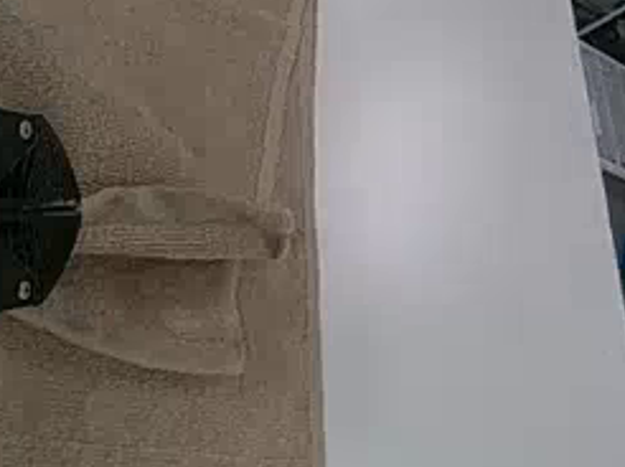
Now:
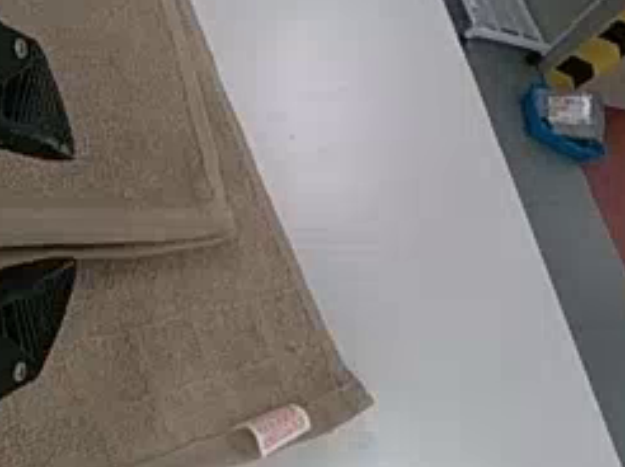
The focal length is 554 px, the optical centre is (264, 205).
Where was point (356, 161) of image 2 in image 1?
[482, 433]
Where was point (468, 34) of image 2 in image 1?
hidden
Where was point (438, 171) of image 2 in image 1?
[570, 455]
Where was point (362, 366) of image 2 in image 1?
out of view
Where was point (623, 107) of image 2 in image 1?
out of view
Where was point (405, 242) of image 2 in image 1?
out of view
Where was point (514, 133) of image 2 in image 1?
hidden
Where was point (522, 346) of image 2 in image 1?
out of view
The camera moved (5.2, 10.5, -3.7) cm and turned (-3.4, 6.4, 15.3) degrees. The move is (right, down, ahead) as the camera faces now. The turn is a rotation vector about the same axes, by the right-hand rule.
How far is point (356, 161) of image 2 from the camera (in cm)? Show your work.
Same point in image 1: (482, 433)
Lens distortion: small
With the camera's turn undone = (482, 433) rotated by (3.4, -6.4, -15.3) degrees = (455, 334)
Shift in y = 334 - 161 = 173 px
Pixels from centre = 334 - 205 = 129 px
Depth = (focal length * move down - pixels from centre * move ahead) / shift = (554 * 10.5 - 129 * (-3.7)) / 173 = (5817 - (-477.3)) / 173 = 6294.3 / 173 = 36.4 cm
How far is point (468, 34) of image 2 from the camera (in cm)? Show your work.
Same point in image 1: hidden, so can't triangulate
Depth by eye: about 200.0 cm
